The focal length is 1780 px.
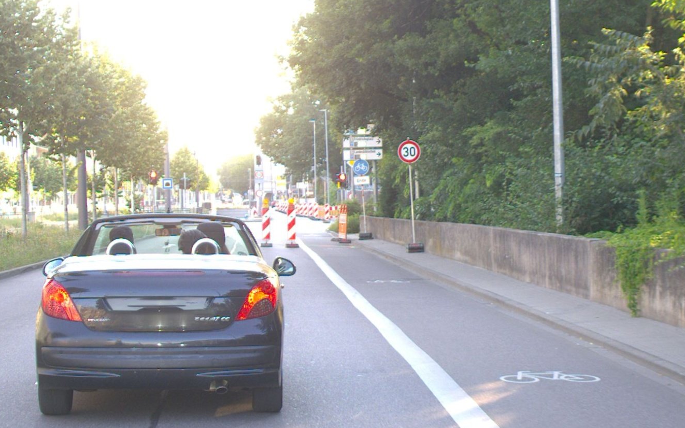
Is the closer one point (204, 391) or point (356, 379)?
point (204, 391)

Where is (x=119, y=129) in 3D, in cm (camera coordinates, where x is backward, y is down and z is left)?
(-5764, -273, 723)

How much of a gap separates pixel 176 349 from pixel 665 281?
9.21m

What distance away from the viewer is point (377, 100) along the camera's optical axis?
6090 cm

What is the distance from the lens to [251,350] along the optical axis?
11.4 meters

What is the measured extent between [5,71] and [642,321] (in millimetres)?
20731

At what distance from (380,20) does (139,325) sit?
38.5 metres

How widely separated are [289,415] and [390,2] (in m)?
35.2

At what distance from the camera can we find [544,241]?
92.0 feet

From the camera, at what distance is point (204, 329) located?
11.3 metres

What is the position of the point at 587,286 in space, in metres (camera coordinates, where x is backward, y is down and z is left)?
(-24.17, 0.99, -3.34)

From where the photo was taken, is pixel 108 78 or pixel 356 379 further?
pixel 108 78

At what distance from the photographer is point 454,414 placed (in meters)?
12.3

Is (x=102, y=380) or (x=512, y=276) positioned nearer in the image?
(x=102, y=380)

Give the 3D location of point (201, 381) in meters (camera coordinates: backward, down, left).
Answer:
(-11.25, 1.05, 0.89)

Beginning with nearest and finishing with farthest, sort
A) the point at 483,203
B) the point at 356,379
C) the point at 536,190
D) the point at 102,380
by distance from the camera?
1. the point at 102,380
2. the point at 356,379
3. the point at 536,190
4. the point at 483,203

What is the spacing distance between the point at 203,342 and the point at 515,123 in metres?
25.1

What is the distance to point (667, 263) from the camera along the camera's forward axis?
19155mm

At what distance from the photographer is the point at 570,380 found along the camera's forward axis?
1450 cm

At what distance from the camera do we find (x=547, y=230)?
3075cm

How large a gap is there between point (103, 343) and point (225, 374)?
2.67 feet

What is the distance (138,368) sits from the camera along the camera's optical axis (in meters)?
11.3

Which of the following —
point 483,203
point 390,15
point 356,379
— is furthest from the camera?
point 390,15
